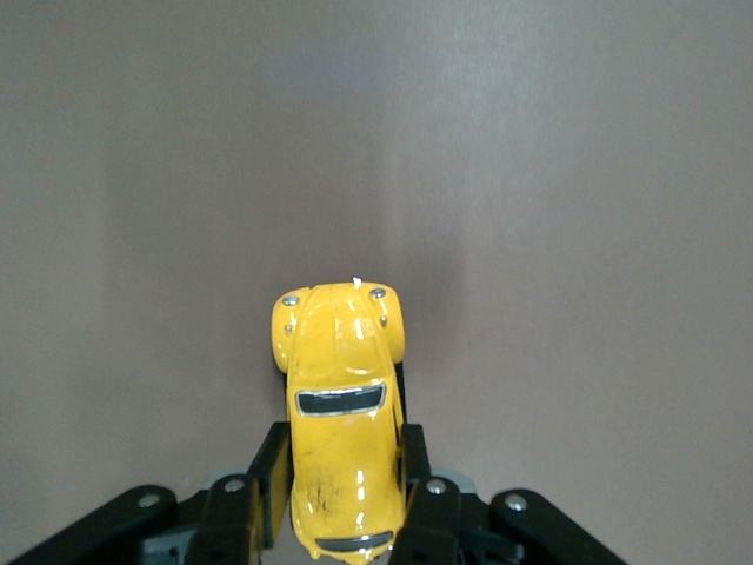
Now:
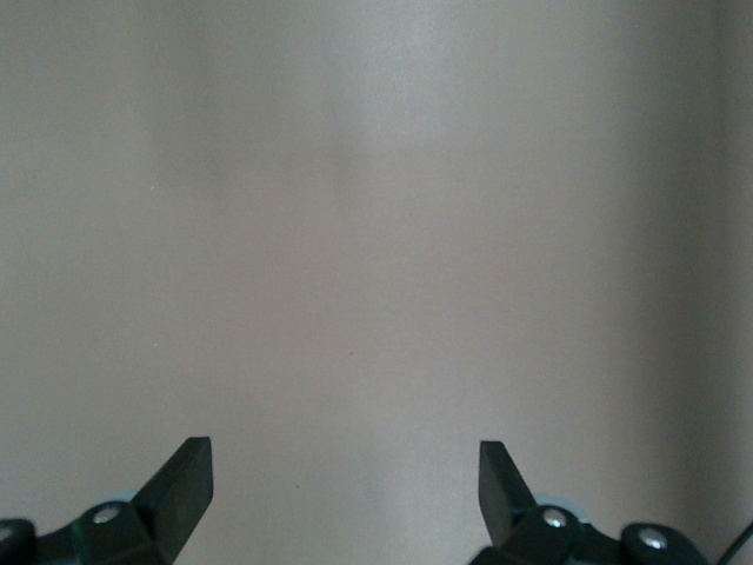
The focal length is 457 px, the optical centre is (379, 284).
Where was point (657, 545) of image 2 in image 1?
on the gripper
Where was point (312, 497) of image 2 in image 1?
out of view
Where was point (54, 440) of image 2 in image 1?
out of view
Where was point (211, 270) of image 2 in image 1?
out of view
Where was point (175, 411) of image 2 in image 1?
out of view
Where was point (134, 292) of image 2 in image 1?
out of view
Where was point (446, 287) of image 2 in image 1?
out of view
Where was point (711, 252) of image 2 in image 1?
out of view
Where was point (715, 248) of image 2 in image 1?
out of view
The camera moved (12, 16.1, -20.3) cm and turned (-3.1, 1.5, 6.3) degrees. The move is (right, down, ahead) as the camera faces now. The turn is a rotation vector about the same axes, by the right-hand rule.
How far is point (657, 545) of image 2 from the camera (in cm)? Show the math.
Match in image 1: it moves with the camera, so can't triangulate
Depth ≈ 9.3 cm
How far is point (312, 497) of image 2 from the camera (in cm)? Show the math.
Match in image 1: out of view, so can't triangulate
Depth ≈ 40.5 cm
